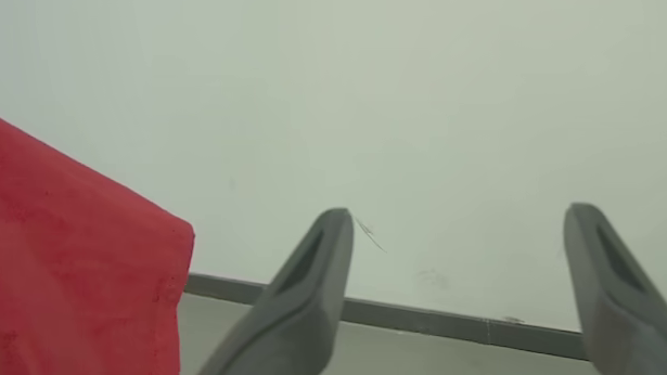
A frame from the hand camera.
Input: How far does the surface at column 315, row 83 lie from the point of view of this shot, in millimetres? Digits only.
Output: 633
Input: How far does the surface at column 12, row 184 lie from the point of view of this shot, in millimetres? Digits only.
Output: 249
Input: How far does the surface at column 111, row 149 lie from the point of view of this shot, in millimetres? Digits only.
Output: 883
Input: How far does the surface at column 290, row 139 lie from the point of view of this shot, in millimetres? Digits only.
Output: 698
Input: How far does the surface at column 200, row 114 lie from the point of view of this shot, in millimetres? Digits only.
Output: 752
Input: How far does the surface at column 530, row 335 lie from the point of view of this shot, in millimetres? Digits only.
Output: 671
